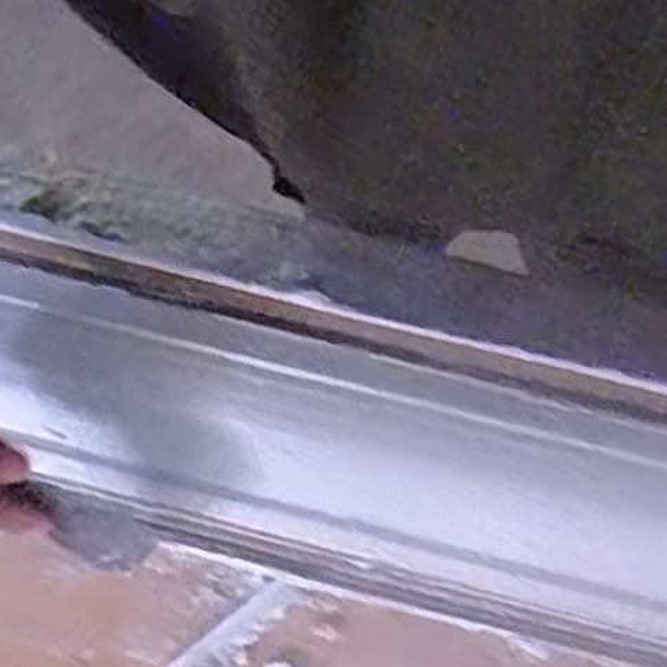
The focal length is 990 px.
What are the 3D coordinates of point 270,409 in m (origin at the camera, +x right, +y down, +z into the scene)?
(-0.031, 0.038, 0.495)

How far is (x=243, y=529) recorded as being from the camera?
1.557ft

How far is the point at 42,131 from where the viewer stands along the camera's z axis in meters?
0.566

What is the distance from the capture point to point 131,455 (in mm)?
464

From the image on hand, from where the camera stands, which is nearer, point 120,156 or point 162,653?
point 162,653

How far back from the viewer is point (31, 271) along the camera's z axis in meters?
0.486

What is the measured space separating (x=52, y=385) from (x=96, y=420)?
0.025m

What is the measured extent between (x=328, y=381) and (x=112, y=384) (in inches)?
4.24

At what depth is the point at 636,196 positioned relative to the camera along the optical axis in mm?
529

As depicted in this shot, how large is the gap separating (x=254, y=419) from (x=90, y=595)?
0.419 ft

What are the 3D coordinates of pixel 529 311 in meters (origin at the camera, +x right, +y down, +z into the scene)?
(0.110, -0.012, 0.550)

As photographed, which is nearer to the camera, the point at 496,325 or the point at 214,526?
the point at 214,526

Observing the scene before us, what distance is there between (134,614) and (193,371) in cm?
12.9

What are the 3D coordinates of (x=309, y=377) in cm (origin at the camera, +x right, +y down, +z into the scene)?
(-1.2, 2.2, 50.6)

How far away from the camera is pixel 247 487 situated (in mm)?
481

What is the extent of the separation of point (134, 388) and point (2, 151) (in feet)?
0.572

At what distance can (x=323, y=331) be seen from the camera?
51.7cm

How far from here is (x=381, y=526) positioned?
0.495 meters

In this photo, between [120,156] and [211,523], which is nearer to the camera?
[211,523]

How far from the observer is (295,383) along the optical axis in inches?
19.82
